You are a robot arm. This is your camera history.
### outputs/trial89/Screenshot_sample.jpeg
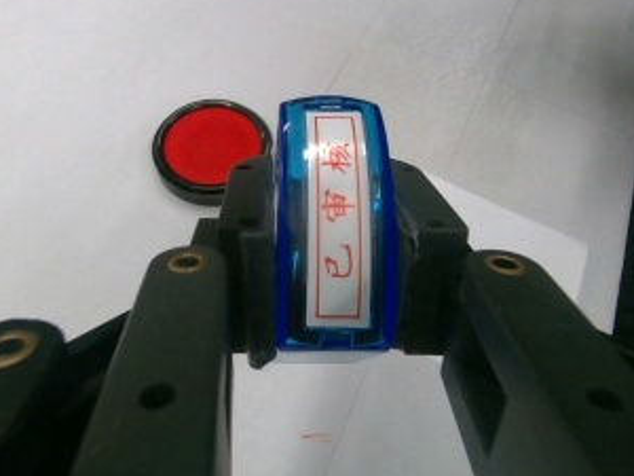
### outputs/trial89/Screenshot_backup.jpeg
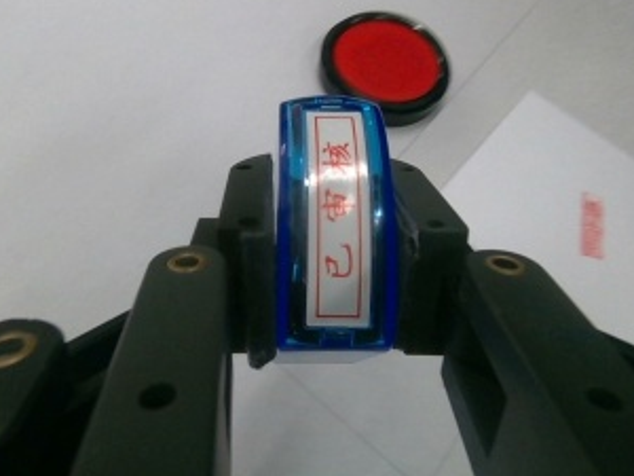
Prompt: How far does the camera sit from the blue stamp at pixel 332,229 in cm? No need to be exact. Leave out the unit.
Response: 10

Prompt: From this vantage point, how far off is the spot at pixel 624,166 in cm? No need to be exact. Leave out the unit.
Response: 25

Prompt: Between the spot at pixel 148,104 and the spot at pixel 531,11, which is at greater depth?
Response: spot at pixel 531,11

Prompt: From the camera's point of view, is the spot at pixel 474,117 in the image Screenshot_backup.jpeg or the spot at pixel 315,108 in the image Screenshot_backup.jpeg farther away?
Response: spot at pixel 474,117 in the image Screenshot_backup.jpeg

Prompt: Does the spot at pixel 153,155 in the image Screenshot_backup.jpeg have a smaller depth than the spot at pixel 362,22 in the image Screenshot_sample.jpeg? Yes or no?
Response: Yes.

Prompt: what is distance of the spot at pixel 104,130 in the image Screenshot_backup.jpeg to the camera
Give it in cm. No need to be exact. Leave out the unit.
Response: 21

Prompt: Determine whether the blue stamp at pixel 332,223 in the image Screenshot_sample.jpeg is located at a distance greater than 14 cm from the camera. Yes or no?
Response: No.

